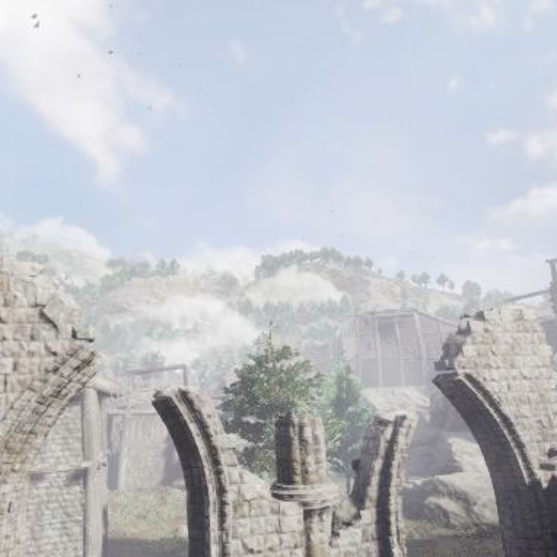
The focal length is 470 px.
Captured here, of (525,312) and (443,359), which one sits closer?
(443,359)

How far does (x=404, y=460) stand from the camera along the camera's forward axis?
9904 millimetres

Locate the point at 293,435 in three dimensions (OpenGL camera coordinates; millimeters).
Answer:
(284, -3157, -9323)

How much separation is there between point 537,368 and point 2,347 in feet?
40.4

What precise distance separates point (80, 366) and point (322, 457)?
5082 mm

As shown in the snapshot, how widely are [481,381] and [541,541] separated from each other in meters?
3.74

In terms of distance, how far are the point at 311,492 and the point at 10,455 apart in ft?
17.6

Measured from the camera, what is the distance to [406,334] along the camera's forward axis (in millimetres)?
55874

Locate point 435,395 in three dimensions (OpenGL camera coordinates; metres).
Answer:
(11.84, -9.04, -36.02)

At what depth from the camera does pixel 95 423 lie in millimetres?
18170

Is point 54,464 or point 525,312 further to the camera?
point 54,464

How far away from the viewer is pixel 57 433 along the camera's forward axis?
17.8 m

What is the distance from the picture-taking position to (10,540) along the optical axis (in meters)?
7.48

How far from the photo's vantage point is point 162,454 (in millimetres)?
33992

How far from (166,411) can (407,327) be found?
50.5 metres

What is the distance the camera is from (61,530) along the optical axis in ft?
55.6

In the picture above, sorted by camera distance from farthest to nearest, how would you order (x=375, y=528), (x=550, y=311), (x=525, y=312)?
(x=550, y=311) → (x=525, y=312) → (x=375, y=528)

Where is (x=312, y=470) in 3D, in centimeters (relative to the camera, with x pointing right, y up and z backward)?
(65, -380, -919)

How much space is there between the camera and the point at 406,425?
10020mm

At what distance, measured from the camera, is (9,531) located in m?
7.51

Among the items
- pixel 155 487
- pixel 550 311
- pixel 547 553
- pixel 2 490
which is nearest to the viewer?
pixel 2 490

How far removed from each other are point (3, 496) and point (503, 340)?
11.4m
